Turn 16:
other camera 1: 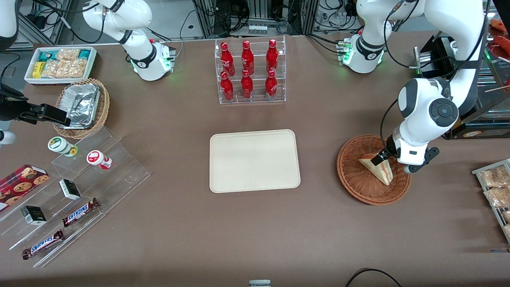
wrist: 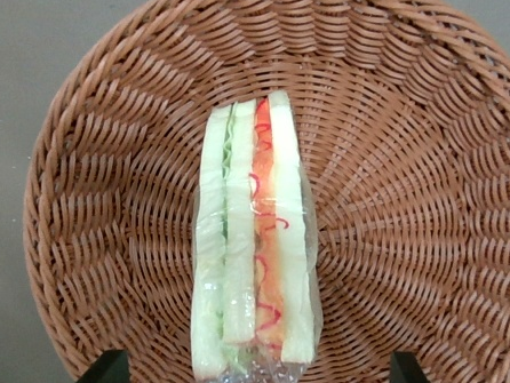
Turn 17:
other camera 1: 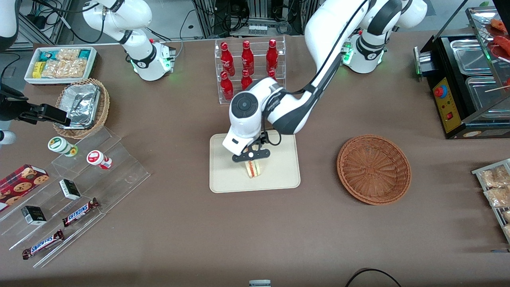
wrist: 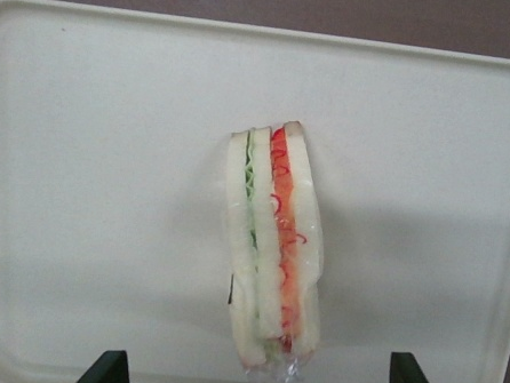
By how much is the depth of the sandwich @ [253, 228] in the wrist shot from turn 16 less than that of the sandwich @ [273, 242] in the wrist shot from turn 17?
3.7 cm
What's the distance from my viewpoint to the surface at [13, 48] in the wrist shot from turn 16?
About 29.7 cm
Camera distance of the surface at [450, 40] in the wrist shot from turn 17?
About 27.4 cm
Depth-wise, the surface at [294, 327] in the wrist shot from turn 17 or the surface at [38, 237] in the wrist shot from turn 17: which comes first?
The surface at [294, 327] in the wrist shot from turn 17
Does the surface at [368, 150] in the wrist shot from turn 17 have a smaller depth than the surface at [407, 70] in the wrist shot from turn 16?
No
